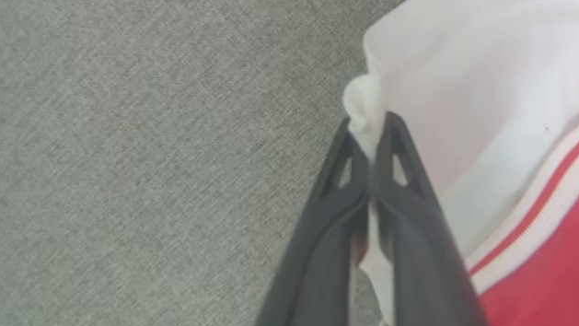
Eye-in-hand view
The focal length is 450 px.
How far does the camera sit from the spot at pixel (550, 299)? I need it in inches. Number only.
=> 6.1
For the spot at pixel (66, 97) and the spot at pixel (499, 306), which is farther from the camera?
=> spot at pixel (66, 97)
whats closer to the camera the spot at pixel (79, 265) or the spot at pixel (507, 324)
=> spot at pixel (507, 324)
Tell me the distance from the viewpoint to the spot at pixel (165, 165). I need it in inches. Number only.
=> 7.1
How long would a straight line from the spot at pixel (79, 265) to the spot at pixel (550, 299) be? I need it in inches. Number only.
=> 7.0
